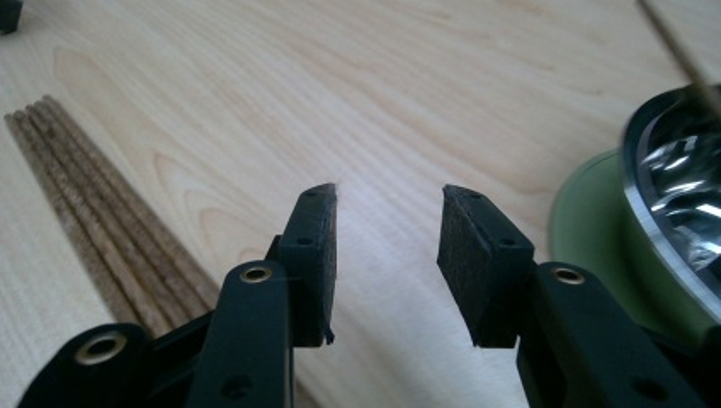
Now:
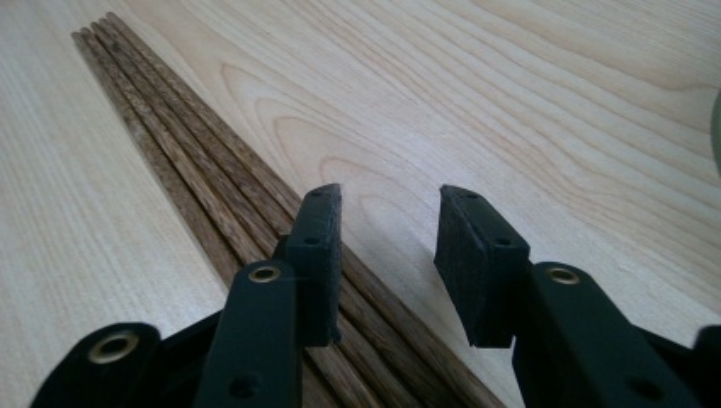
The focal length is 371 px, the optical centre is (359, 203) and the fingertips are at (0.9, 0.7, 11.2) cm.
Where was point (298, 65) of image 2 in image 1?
[225, 158]
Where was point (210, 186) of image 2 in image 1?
[136, 278]
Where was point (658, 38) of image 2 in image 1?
[518, 147]
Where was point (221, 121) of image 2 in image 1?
[151, 213]
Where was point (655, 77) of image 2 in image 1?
[513, 181]
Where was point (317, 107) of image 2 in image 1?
[239, 200]
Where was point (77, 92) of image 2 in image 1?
[6, 176]
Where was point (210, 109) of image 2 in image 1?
[140, 201]
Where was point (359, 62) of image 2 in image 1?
[280, 157]
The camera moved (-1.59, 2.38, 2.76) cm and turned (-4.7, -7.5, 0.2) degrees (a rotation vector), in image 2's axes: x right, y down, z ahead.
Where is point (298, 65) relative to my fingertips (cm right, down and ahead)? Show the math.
Same point in image 1: (225, 158)
Lens distortion: small
Corrected for the turn = (225, 158) rotated by (4.7, 7.5, -0.2) degrees = (276, 129)
Parallax in y = 129 - 65 = 64 px
Pixels from centre = 129 - 203 = -74 px
Depth = (focal length * move down - pixels from centre * move ahead) / parallax = (371 * 2.38 - (-74) * 2.76) / 64 = (882.98 - (-204.24)) / 64 = 1087.22 / 64 = 17.0 cm
Right of the camera = (x - centre x) * depth / focal length = (298 - 359) * 17.0 / 371 = -2.8 cm
Down from the camera = (y - centre y) * depth / focal length = (65 - 203) * 17.0 / 371 = -6.3 cm
Offset = (right, down, depth) - fingertips = (-2.8, -6.3, 17.0) - (0.9, 0.7, 11.2) = (-3.7, -7.0, 5.8) cm
Between the fingers? no
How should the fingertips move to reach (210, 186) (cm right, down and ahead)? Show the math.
Same point in image 1: (136, 278)
Lens distortion: small
Corrected for the turn = (136, 278) rotated by (4.7, 7.5, -0.2) degrees = (200, 244)
Parallax in y = 244 - 186 = 58 px
Pixels from centre = 244 - 203 = 41 px
Depth = (focal length * move down - pixels from centre * move ahead) / parallax = (371 * 2.38 - 41 * 2.76) / 58 = (882.98 - 113.16) / 58 = 769.82 / 58 = 13.3 cm
Right of the camera = (x - centre x) * depth / focal length = (210 - 359) * 13.3 / 371 = -5.3 cm
Down from the camera = (y - centre y) * depth / focal length = (186 - 203) * 13.3 / 371 = -0.6 cm
Offset = (right, down, depth) - fingertips = (-5.3, -0.6, 13.3) - (0.9, 0.7, 11.2) = (-6.2, -1.3, 2.1) cm
Between the fingers? no
